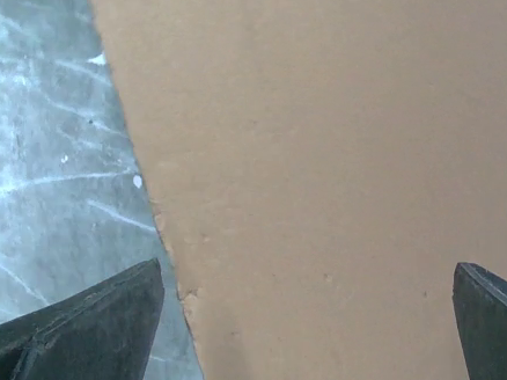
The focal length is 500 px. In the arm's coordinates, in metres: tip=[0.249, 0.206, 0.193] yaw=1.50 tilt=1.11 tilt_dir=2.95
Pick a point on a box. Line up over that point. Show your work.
Box: pixel (327, 80)
Spot straight below the gripper: (276, 293)
Offset right in the picture ~ 0.020 m
Offset up in the picture ~ 0.098 m
Picture right, in the arm's axes = (cos(yaw), sin(yaw)) = (cos(1.50), sin(1.50)) = (0.071, 0.997)
Picture up, in the arm's axes = (-sin(yaw), cos(yaw)) = (-0.997, 0.071)
Move = offset right * picture right + offset up * picture up = 0.020 * (0.071, 0.997) + 0.098 * (-0.997, 0.071) = (-0.096, 0.027) m
New position = tip + move = (0.249, 0.206) + (-0.096, 0.027) = (0.153, 0.233) m
Length of the move = sqrt((-0.096)**2 + 0.027**2) = 0.100 m
Lined up before the move (within 0.02 m)? 0.100 >= 0.02, so no
